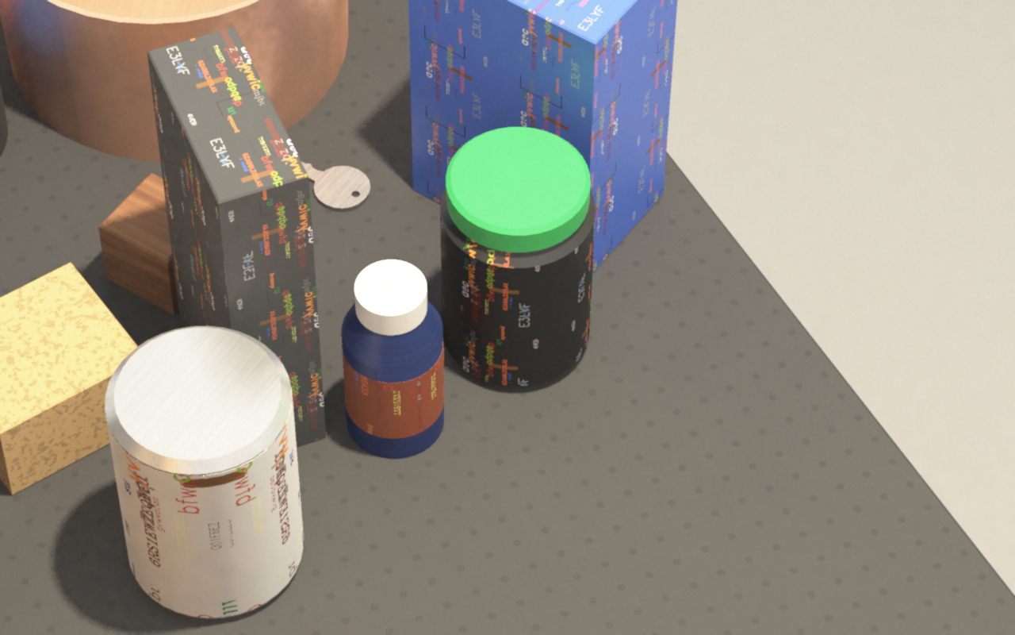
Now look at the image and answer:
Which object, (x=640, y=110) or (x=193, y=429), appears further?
(x=640, y=110)

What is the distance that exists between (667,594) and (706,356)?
12.9cm

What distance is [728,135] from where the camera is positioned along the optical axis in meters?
2.370

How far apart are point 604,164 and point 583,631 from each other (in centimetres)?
21.0

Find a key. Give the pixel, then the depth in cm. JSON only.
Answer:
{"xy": [339, 187], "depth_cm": 139.3}

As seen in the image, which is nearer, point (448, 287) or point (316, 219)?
point (448, 287)

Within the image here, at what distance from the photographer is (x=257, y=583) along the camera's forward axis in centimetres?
123.1

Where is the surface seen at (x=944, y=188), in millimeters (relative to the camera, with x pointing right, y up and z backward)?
(341, 101, -2336)

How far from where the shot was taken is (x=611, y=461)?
1298 mm

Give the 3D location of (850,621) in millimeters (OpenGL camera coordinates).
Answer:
(143, -127, -1247)

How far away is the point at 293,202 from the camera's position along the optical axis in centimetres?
117.9

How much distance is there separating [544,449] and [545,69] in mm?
166

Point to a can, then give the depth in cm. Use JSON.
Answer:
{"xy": [206, 471], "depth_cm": 116.2}

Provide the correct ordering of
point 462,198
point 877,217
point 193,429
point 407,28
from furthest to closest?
point 877,217, point 407,28, point 462,198, point 193,429

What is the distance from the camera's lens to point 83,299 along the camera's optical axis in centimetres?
129.4

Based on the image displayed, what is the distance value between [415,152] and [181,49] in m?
0.187

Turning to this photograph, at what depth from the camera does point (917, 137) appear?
2370 millimetres

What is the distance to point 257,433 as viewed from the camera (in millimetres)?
1169

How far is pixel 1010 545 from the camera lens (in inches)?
83.64
